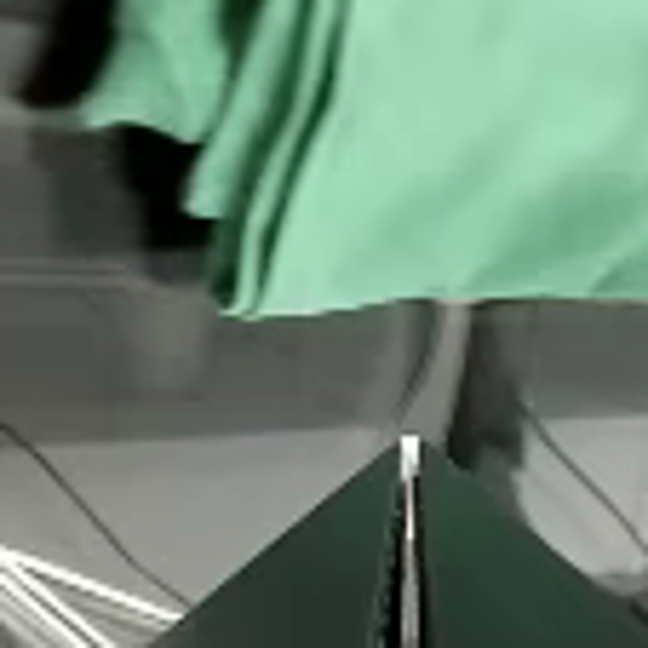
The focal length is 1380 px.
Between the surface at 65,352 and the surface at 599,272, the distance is 18.0 cm.
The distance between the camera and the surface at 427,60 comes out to 37.8 cm.
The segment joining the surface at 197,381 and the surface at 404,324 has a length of 7.4 cm.
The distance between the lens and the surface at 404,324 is 43.6 cm.
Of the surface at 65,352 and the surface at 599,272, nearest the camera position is the surface at 65,352.
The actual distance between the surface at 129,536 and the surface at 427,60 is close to 15.8 cm.
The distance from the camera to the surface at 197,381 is 39.8 cm.
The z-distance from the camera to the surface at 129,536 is 39.7 cm.
